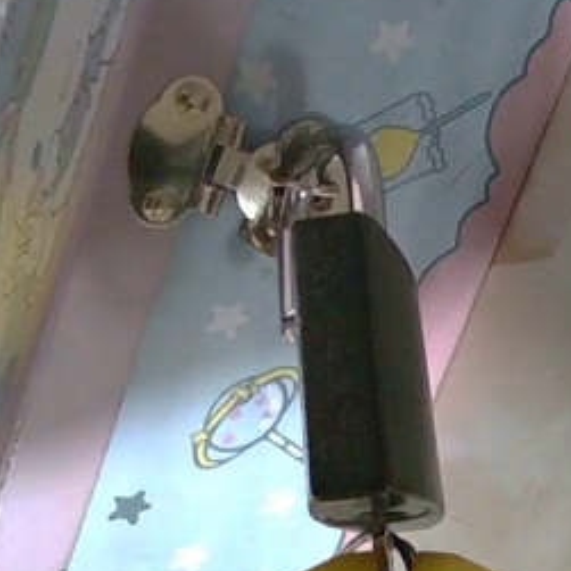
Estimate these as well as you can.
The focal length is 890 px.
From the image, estimate how long the dark padlock at pixel (374, 474) really is.
Estimated 3.2cm.
Please report the distance between the lens and the dark padlock at pixel (374, 474).
Roughly 8.4cm.
